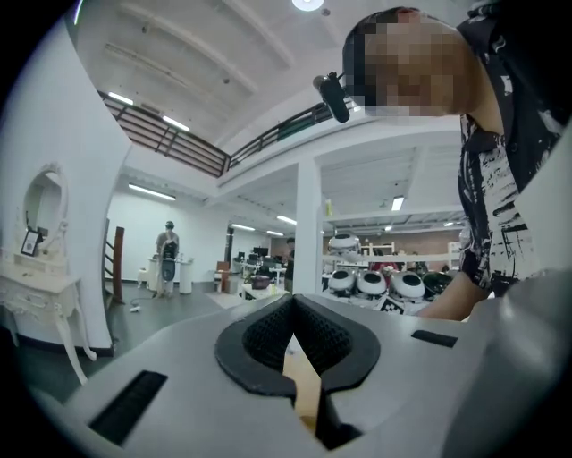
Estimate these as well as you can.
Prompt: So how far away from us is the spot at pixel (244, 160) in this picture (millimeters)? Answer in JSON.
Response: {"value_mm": 3331}

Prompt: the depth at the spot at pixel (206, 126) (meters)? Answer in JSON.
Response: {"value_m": 4.825}

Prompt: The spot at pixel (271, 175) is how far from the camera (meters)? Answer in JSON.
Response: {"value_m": 2.266}

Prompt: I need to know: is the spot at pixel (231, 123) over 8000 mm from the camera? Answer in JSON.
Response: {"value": false}

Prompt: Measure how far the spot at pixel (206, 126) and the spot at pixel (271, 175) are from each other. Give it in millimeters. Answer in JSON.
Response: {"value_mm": 5825}

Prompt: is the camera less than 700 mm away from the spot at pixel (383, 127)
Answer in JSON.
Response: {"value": false}

